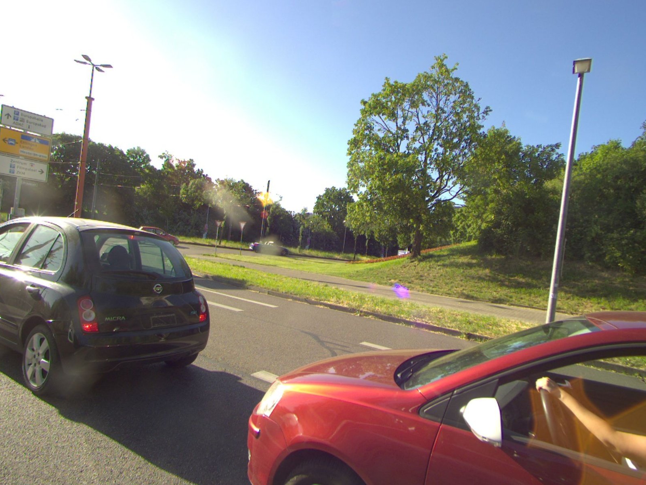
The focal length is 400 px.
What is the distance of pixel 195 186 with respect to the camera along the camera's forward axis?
184 ft

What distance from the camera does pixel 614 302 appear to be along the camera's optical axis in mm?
14928

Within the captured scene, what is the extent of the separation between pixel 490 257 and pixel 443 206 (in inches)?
148

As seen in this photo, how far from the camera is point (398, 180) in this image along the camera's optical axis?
19.7 meters

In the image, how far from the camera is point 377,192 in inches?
844

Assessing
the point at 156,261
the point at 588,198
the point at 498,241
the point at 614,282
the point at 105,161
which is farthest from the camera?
the point at 105,161

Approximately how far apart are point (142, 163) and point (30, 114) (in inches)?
2210

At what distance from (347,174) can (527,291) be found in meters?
10.8

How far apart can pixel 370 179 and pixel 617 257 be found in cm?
1130

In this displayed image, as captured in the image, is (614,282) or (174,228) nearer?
(614,282)

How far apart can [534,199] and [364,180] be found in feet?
29.1

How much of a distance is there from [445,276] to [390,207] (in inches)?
171

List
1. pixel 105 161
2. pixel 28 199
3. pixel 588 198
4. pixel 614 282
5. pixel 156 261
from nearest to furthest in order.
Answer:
pixel 156 261 → pixel 614 282 → pixel 588 198 → pixel 105 161 → pixel 28 199

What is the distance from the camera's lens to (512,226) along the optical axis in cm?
2103

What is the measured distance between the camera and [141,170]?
7078 cm

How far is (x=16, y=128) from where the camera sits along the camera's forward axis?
19643 mm

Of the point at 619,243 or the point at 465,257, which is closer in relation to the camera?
the point at 619,243

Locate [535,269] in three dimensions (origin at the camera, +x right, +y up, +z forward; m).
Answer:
(9.87, -1.23, 18.72)

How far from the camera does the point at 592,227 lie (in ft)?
61.7

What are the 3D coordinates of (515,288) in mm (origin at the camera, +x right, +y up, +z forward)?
(8271, -1903, 17209)

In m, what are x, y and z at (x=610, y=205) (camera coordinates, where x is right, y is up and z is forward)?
(13.58, 1.67, 19.15)

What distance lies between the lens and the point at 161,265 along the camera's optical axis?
406 centimetres

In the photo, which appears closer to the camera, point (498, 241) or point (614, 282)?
point (614, 282)
